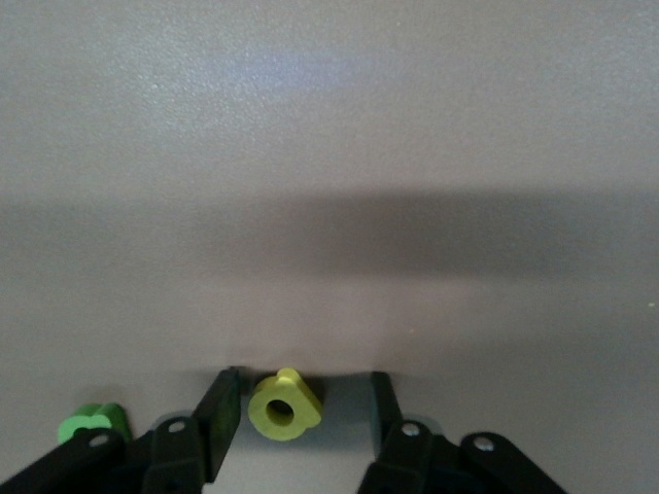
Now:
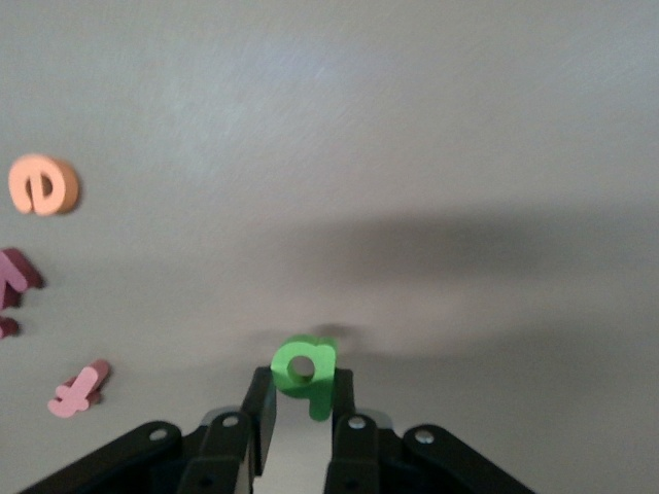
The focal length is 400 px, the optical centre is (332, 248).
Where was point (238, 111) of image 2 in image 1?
[62, 120]
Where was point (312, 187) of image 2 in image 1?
[148, 219]
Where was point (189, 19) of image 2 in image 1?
out of view
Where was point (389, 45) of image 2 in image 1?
[241, 59]
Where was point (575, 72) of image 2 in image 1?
[458, 115]
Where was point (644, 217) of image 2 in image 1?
[524, 291]
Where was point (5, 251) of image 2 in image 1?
out of view
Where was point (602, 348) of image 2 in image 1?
[468, 427]
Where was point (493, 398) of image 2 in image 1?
[347, 468]
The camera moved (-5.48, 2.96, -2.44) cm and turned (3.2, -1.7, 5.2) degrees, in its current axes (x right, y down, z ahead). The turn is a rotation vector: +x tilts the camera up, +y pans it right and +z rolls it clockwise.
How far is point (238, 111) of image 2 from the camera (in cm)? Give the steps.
In image 1: (62, 120)
Lens distortion: small
With the camera's turn undone = (62, 120) rotated by (-3.2, 1.7, -5.2) degrees = (74, 170)
Shift in x = 74 - 238 = -164 px
Pixels from centre = 74 - 332 = -258 px
Depth = (focal length * move right - pixels from centre * move ahead) / shift = (400 * (-5.48) - (-258) * (-2.44)) / (-164) = (-2192 - 629.52) / (-164) = -2821.52 / (-164) = 17.2 cm
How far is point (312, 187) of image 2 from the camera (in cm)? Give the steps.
In image 1: (148, 219)
Lens distortion: small
With the camera's turn undone = (148, 219) rotated by (-3.2, 1.7, -5.2) degrees = (162, 258)
Shift in x = 162 - 312 = -150 px
Pixels from centre = 162 - 332 = -170 px
Depth = (focal length * move right - pixels from centre * move ahead) / shift = (400 * (-5.48) - (-170) * (-2.44)) / (-150) = (-2192 - 414.8) / (-150) = -2606.8 / (-150) = 17.4 cm
